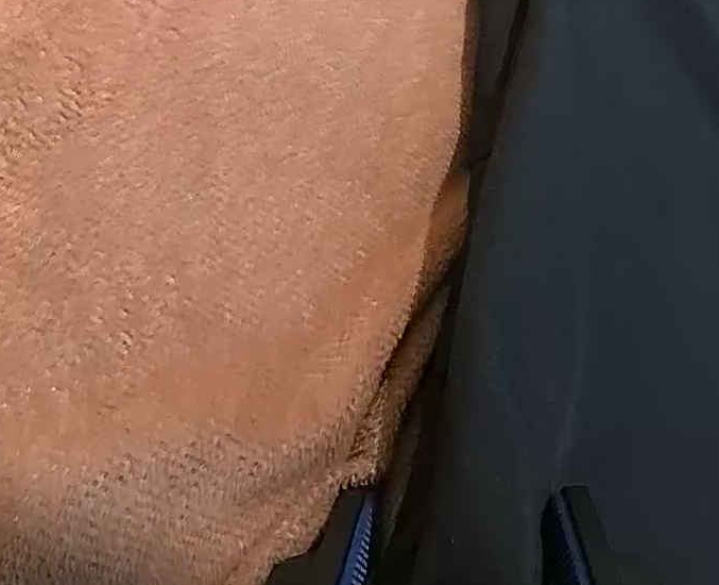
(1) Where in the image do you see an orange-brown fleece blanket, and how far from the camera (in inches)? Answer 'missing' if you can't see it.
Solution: (29, 74), 3.8 inches
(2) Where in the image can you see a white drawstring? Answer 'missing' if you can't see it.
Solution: missing
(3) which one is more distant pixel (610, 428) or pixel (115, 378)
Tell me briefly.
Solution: Pixel (610, 428).
